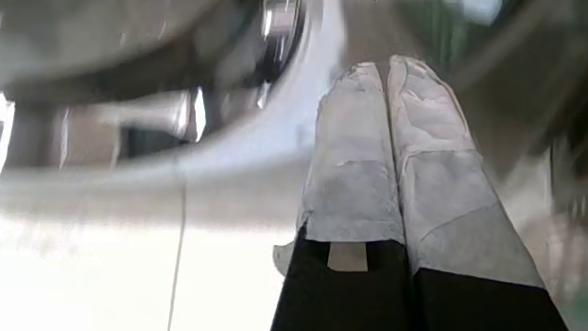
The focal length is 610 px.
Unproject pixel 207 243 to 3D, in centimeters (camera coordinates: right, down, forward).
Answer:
(-10.1, 8.9, 73.4)

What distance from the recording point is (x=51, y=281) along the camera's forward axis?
75.9 centimetres

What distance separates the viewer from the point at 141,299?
0.733 m

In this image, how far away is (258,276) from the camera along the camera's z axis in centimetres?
71.3

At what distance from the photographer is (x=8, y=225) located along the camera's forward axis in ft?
2.573

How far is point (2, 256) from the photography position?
2.558 ft

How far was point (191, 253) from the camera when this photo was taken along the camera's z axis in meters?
0.734

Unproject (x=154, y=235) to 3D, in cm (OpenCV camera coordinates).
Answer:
(-16.6, 8.1, 74.9)

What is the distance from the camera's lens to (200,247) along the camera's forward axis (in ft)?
2.408

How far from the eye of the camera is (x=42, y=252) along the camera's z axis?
0.771 metres

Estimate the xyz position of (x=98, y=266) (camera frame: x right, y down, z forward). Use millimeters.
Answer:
(-231, 117, 753)

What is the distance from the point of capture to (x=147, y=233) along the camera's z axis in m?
0.749
